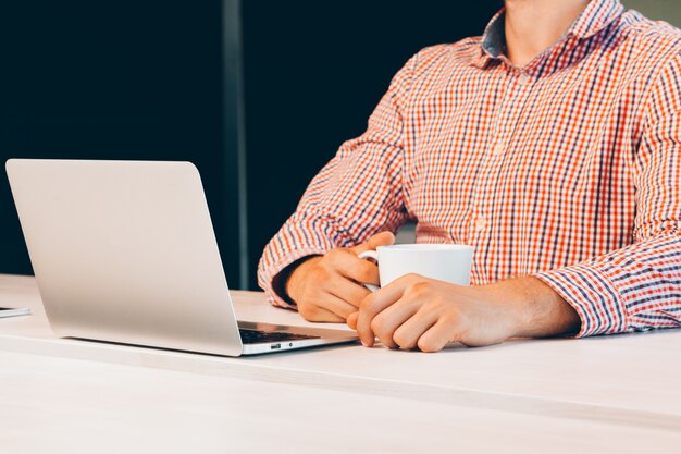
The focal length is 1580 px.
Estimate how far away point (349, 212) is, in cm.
226.1
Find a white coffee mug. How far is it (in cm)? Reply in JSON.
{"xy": [422, 262], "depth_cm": 166.3}
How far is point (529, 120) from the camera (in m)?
2.19
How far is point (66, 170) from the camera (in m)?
1.56
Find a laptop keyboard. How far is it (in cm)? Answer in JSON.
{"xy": [270, 336], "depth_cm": 161.1}
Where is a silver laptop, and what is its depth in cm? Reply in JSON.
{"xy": [137, 257], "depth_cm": 154.8}
